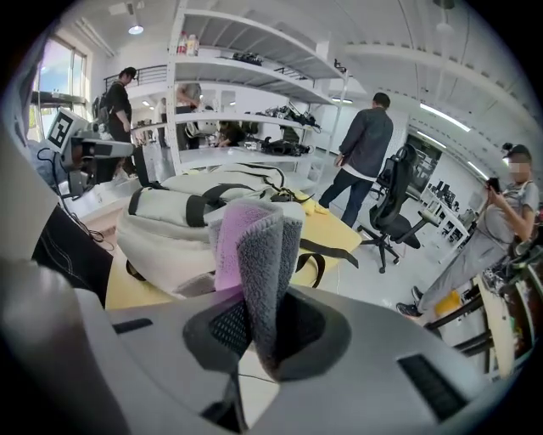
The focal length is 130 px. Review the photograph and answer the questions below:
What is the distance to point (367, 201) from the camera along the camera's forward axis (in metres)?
2.31

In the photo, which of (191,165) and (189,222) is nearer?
(189,222)

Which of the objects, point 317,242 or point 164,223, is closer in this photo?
point 164,223

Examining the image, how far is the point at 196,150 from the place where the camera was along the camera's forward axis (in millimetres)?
1195

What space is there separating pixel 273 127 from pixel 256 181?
4461mm

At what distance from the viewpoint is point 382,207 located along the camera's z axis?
1.01 metres

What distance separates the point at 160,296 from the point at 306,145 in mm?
2499

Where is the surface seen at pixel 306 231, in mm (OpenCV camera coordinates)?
(90, 27, 313)

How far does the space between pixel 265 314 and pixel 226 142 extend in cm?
359.7

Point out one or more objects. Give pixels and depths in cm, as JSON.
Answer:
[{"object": "backpack", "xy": [169, 222], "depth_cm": 14.4}, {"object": "cloth", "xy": [254, 254], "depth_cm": 7.1}]

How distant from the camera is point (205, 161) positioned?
3.117 feet

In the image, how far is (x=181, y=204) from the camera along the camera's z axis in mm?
172

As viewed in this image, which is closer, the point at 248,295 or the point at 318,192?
the point at 248,295

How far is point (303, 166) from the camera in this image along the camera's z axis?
92.27 inches

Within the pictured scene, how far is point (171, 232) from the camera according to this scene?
0.439ft

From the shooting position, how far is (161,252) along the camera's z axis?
12.2 cm

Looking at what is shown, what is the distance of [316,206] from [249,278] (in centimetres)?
36.4

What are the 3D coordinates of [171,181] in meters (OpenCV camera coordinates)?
(-0.236, -0.094, 0.256)
